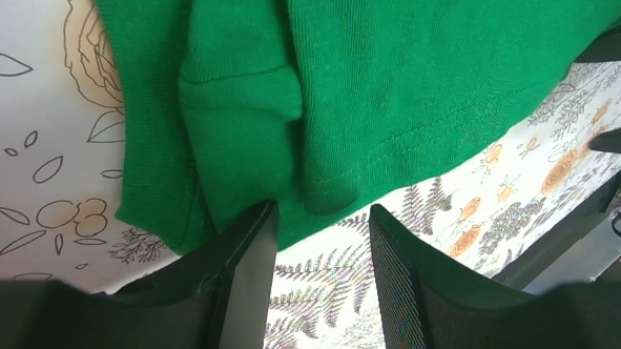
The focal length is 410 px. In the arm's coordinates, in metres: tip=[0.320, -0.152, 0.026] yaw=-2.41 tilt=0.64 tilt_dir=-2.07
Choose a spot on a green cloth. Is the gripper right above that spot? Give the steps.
Green cloth: at (318, 57)
Going straight down, the gripper lands at: (319, 210)
Error right in the image ≈ -0.003 m
Error up in the image ≈ 0.061 m
Image right, in the arm's axes = (cos(yaw), sin(yaw)) = (cos(-2.41), sin(-2.41)) = (-0.744, -0.668)
Image up, in the arm's axes = (-sin(yaw), cos(yaw)) = (0.668, -0.744)
Move = error right * image right + error up * image up = -0.003 * (-0.744, -0.668) + 0.061 * (0.668, -0.744) = (0.043, -0.043) m
Target = tip + move = (0.320, -0.152) + (0.043, -0.043) = (0.363, -0.195) m
Distance to move = sqrt(0.043^2 + (-0.043)^2) = 0.061 m
Lined up (within 0.02 m)? 0.061 >= 0.02, so no
